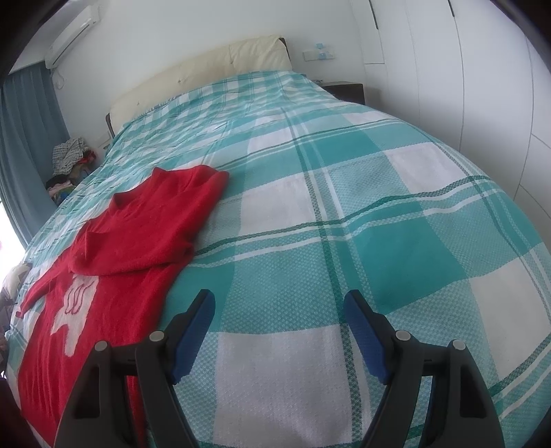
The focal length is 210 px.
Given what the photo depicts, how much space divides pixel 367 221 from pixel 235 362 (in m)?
0.143

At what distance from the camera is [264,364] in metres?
0.108

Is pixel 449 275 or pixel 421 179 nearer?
pixel 449 275

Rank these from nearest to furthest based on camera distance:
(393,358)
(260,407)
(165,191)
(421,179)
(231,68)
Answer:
(393,358)
(260,407)
(421,179)
(165,191)
(231,68)

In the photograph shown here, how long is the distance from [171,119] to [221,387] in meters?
1.505

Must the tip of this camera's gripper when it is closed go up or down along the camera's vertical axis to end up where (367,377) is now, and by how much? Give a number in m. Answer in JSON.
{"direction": "down", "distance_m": 0.039}

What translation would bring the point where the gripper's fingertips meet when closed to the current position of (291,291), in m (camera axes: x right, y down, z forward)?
(0.008, 0.000, 0.011)

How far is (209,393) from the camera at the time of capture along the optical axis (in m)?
0.097

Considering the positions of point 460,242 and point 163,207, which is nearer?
point 460,242

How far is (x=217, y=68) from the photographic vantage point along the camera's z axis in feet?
3.721

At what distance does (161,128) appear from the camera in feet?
3.614

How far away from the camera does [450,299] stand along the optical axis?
94 mm

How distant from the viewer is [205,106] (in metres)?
1.082

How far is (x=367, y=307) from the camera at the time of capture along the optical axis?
90mm

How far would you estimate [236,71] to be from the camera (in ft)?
3.803

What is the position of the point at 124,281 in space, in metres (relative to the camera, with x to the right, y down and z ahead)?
(-0.160, 0.047, 0.176)

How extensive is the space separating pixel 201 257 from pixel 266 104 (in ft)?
2.466

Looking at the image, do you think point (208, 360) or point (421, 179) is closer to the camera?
point (208, 360)

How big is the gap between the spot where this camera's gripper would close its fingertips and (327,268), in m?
0.040

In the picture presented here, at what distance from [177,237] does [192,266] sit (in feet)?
0.112

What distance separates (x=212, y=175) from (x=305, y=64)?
5.545ft

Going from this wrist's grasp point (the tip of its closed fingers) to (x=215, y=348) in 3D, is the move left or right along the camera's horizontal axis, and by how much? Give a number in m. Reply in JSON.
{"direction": "left", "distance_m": 0.042}

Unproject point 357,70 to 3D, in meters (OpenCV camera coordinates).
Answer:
(0.685, -1.428, 1.305)

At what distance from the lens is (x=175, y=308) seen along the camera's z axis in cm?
15.0

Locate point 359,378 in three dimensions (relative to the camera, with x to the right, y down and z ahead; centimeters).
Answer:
(4.4, 7.6, 9.0)

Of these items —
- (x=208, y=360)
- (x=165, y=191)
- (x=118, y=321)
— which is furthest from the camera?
(x=165, y=191)

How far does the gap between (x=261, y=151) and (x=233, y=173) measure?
0.059 m
